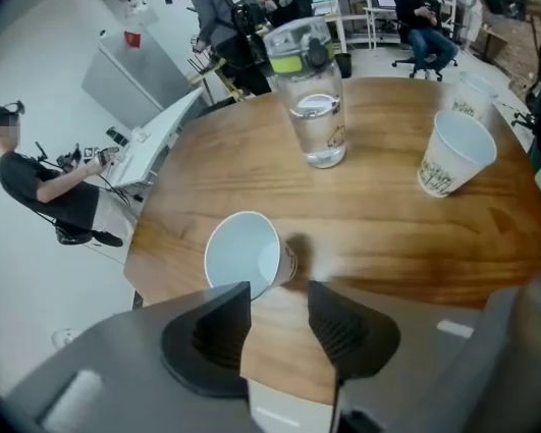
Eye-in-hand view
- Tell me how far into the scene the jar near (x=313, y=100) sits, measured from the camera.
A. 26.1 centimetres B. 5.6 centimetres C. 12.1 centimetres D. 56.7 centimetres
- C
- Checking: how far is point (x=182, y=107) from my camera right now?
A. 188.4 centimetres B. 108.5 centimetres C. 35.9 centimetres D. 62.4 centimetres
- D
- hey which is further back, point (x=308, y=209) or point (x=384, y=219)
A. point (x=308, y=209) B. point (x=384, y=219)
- A
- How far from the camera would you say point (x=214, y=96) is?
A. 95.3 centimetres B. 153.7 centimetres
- B
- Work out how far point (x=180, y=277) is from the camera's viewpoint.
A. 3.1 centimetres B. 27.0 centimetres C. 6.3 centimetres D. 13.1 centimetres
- B
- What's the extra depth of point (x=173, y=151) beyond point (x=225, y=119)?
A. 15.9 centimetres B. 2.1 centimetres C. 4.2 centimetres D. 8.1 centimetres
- D
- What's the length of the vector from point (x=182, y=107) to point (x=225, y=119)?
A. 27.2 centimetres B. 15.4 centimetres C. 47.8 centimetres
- C
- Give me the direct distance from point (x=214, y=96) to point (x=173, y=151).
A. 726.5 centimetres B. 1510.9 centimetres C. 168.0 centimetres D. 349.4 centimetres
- C
